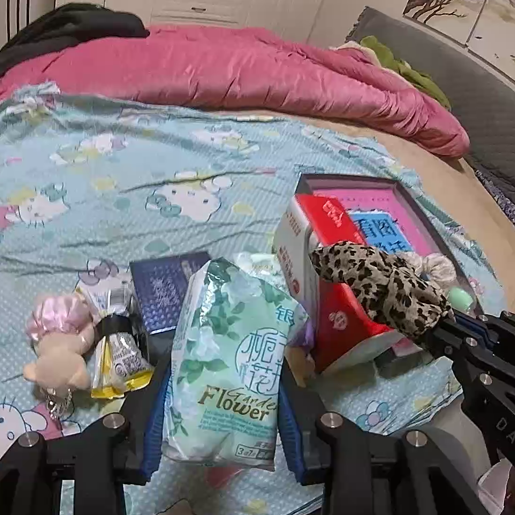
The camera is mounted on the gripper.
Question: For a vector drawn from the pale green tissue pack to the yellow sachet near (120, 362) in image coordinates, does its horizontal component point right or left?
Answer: left

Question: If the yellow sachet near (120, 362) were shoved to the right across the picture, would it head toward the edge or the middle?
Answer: the middle

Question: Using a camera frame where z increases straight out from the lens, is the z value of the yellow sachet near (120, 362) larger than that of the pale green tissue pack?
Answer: yes

